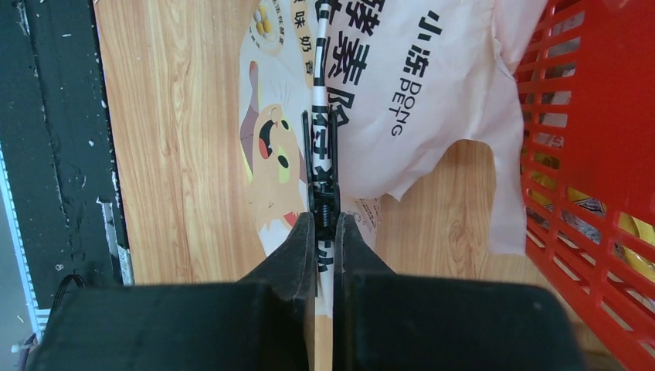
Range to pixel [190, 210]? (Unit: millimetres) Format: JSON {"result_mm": 357}
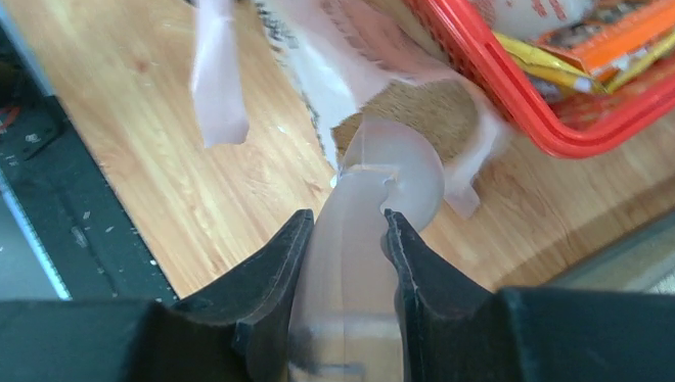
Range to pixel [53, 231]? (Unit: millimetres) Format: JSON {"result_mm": 548}
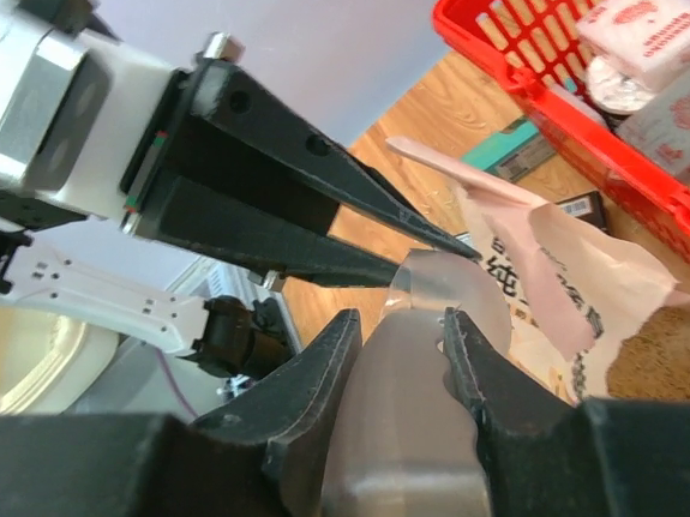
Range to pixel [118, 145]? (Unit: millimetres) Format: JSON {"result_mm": 179}
